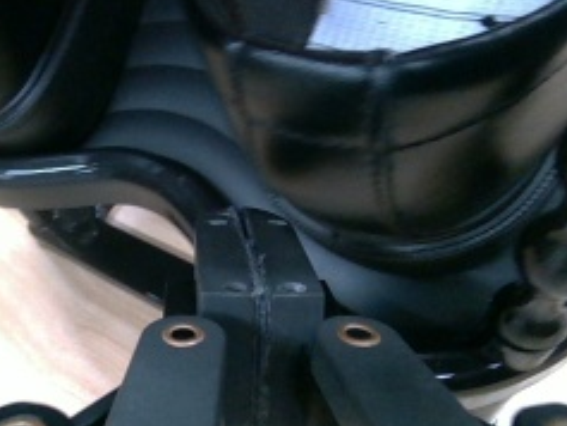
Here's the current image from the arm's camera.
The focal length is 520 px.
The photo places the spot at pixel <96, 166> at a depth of 19.0 centimetres.
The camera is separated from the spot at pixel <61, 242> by 29.6 centimetres.
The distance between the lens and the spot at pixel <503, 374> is 11.9 centimetres.
